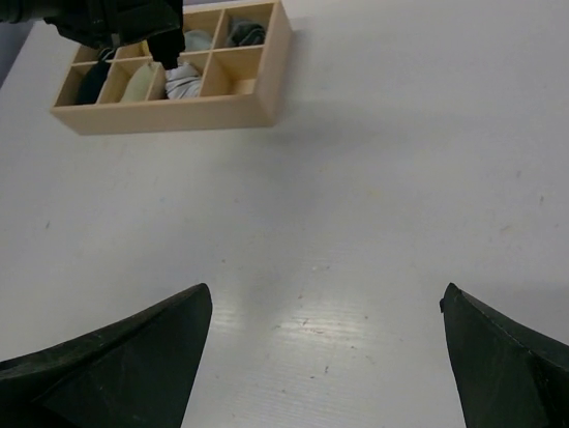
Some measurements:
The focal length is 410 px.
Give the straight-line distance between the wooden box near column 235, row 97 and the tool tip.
around 39.9cm

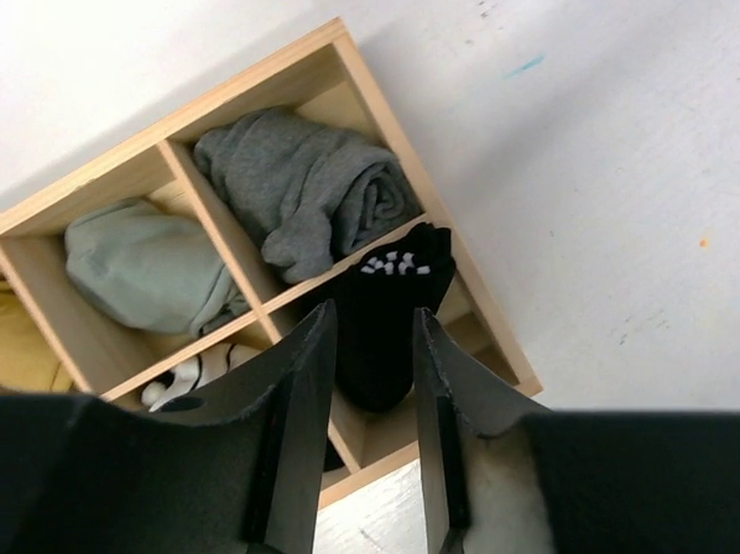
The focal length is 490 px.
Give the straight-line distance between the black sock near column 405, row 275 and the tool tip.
around 2.8cm

